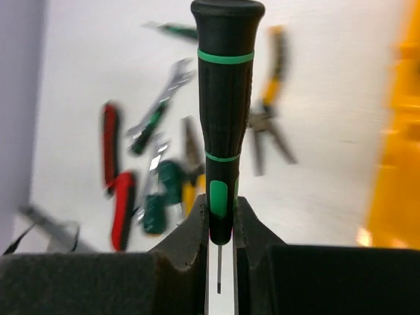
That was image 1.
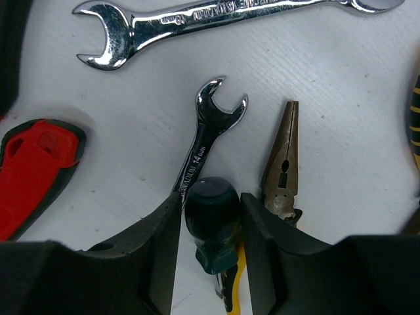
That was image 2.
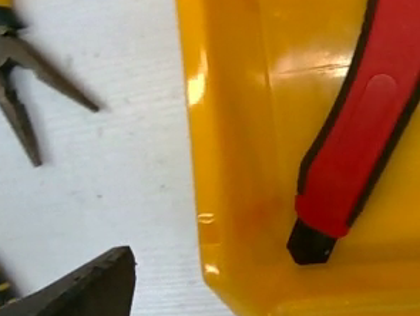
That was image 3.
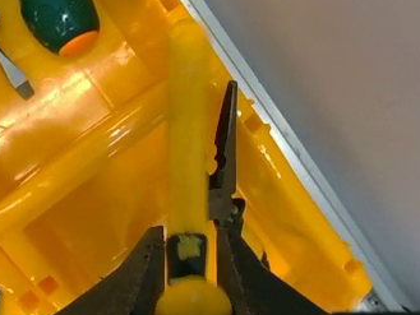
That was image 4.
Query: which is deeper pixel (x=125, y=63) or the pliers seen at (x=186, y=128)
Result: pixel (x=125, y=63)
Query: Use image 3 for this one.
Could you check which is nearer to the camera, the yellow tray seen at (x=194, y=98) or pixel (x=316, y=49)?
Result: yellow tray seen at (x=194, y=98)
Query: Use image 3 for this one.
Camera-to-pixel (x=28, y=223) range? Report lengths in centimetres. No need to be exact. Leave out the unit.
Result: 30
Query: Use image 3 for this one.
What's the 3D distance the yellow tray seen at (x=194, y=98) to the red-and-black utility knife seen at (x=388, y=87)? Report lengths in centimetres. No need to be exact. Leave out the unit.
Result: 8
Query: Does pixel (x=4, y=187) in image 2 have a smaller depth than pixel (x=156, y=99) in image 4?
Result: Yes.
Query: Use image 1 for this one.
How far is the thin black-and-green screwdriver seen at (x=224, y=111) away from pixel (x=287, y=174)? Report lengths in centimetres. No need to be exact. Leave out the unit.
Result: 23
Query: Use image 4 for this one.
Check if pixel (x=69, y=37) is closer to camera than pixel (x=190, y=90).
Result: No.
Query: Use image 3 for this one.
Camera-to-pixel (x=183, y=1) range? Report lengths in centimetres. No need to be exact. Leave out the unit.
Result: 18
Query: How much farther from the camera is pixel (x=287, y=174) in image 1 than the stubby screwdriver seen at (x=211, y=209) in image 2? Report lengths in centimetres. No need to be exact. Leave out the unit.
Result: 17
